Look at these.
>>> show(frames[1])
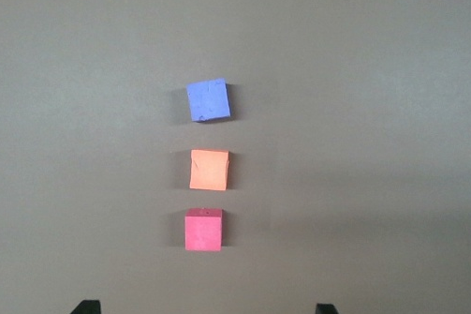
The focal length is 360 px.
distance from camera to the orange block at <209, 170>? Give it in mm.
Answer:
597
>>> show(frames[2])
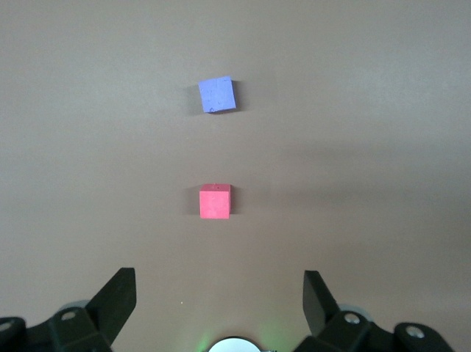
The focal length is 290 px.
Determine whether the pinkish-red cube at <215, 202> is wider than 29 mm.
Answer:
yes
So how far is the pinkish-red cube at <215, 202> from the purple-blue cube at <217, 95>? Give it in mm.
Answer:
212
